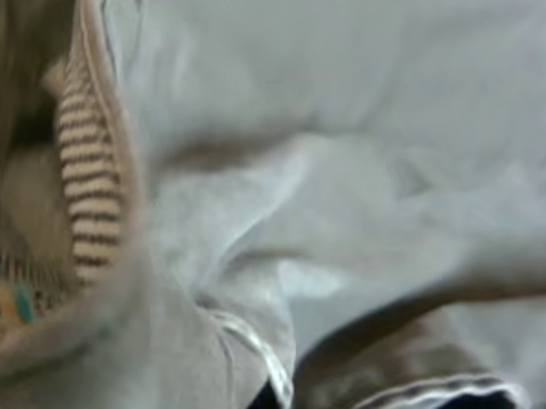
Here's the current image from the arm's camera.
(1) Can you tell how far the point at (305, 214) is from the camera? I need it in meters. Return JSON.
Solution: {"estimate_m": 0.368}
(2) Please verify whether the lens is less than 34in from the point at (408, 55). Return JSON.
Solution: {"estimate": true}
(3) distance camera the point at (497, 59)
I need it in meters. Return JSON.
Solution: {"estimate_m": 0.464}
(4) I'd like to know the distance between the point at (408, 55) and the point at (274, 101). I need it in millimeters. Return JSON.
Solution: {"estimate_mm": 109}
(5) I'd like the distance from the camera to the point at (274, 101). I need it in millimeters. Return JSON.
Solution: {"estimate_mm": 366}
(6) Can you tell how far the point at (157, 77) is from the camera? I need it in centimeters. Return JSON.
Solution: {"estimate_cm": 32.2}
